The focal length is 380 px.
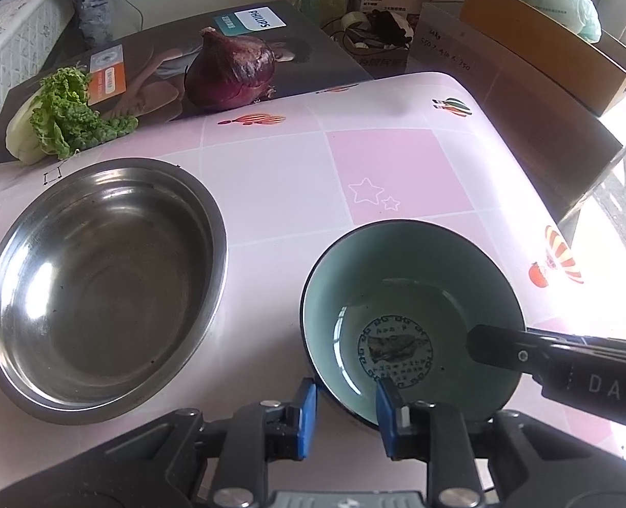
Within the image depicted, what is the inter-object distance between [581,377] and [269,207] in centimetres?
22.1

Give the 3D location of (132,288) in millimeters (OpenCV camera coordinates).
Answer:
(-117, 19, 226)

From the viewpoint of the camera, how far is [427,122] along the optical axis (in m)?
0.334

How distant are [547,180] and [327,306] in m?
0.757

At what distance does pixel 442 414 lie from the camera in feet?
0.292

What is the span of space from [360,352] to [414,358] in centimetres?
2.7

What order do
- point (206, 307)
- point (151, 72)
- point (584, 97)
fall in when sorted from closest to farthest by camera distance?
point (206, 307) < point (151, 72) < point (584, 97)

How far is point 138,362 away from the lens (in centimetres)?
20.3

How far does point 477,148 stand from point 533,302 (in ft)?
0.525

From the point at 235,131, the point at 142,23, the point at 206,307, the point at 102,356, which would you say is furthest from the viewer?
the point at 142,23

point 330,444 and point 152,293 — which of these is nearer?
point 330,444

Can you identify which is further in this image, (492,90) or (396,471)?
(492,90)

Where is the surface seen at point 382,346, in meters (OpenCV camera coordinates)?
(0.034, 0.045, 0.180)

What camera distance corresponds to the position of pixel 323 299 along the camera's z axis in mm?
176

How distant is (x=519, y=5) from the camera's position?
0.561 meters

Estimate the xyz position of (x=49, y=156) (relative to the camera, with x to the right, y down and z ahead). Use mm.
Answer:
(-293, -116, 341)

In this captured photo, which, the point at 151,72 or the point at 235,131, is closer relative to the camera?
the point at 235,131

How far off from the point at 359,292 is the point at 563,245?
0.690 ft

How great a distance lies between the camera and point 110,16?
1144 millimetres

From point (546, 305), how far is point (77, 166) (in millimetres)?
405

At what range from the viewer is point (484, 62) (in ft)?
2.311

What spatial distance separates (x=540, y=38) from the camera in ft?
1.871

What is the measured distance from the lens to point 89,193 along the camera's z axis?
0.731 ft
